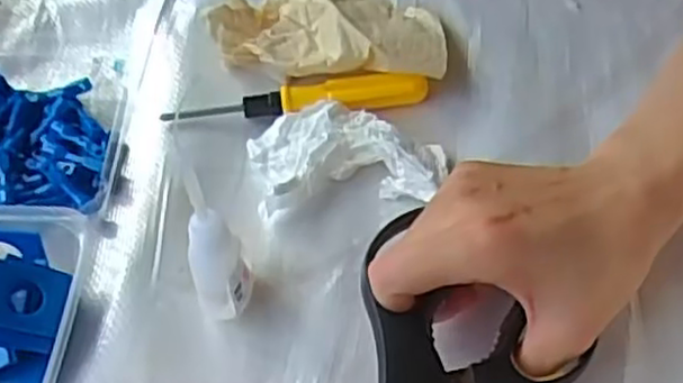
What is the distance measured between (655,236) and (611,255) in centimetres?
2.7

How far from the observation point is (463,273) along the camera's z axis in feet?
1.051

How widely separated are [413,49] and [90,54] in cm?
19.2

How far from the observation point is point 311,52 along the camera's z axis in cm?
45.7

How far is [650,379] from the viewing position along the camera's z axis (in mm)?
366

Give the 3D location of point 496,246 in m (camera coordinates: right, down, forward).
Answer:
(0.061, 0.022, 0.318)

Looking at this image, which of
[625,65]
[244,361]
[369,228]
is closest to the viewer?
[244,361]

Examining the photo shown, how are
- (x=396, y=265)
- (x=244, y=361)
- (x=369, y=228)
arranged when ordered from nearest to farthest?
(x=396, y=265) < (x=244, y=361) < (x=369, y=228)

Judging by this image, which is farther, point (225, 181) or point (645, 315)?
point (225, 181)

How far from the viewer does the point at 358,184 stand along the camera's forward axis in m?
0.423

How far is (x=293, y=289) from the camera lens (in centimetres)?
39.7

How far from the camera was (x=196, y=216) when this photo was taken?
0.339m

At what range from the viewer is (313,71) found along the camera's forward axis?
451 mm

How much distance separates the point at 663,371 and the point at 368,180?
0.170 metres

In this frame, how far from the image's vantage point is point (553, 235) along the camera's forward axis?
1.069 ft

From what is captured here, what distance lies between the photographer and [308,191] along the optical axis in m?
0.416

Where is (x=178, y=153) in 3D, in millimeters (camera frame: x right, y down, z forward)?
(-88, -21, 441)

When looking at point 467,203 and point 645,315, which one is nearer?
point 467,203

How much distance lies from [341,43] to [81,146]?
0.150 metres

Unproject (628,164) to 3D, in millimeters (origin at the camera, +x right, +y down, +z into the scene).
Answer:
(129, -12, 359)

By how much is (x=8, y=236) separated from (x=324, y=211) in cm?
15.2

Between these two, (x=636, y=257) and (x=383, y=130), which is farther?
(x=383, y=130)

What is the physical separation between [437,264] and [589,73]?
209 millimetres
